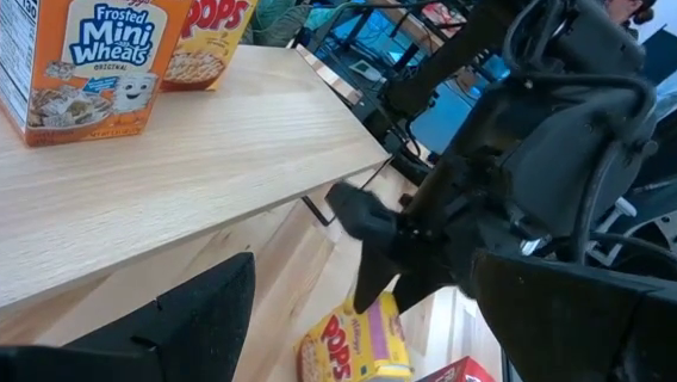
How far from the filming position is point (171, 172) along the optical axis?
0.873 feet

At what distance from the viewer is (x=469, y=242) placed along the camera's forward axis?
0.27m

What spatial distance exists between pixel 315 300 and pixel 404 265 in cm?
20.0

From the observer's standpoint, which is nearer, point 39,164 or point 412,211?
point 39,164

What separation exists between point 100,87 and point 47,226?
0.08 metres

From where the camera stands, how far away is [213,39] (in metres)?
0.30

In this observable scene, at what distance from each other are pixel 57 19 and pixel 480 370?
1.322ft

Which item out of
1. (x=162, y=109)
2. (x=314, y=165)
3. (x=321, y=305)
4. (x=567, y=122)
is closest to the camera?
(x=567, y=122)

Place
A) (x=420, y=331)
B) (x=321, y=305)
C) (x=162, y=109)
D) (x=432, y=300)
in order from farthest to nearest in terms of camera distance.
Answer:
(x=432, y=300) > (x=420, y=331) > (x=321, y=305) > (x=162, y=109)

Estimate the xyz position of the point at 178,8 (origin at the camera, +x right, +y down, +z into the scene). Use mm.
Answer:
(-88, -100, 211)

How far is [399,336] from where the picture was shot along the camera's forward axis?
1.056ft

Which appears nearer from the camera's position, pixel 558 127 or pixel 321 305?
pixel 558 127

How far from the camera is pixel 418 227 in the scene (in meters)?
0.30

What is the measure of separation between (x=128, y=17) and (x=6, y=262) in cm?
13.4

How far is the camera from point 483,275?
10.0 centimetres

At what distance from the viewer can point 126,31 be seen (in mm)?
200

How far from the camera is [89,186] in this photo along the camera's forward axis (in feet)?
0.73

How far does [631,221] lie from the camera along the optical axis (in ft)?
7.97

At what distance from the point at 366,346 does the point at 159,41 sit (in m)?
0.27

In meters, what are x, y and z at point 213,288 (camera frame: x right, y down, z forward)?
(-0.026, 0.020, 0.079)

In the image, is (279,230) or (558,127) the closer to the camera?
(558,127)

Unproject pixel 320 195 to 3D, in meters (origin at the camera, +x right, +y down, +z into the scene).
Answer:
(-0.029, 0.007, 0.595)

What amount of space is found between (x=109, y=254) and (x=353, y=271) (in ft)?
1.21
